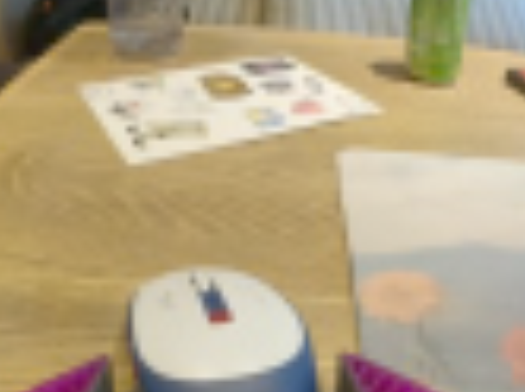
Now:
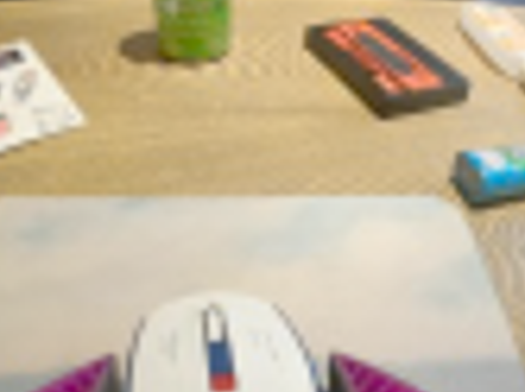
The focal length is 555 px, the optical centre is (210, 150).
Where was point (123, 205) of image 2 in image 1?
[445, 160]
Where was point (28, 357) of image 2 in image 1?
[436, 239]
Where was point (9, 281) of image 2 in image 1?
[393, 197]
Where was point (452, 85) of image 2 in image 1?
out of view
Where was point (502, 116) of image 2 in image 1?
out of view
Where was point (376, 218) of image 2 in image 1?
out of view
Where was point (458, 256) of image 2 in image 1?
out of view
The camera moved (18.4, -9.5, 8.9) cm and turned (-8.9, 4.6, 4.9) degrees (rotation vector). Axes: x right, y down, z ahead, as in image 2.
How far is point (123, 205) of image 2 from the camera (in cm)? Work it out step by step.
Same point in image 1: (445, 160)
Lens distortion: too large to triangulate
Estimated depth: about 29.5 cm
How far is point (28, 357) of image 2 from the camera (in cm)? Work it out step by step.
Same point in image 1: (436, 239)
Lens distortion: too large to triangulate
Estimated depth: about 21.7 cm
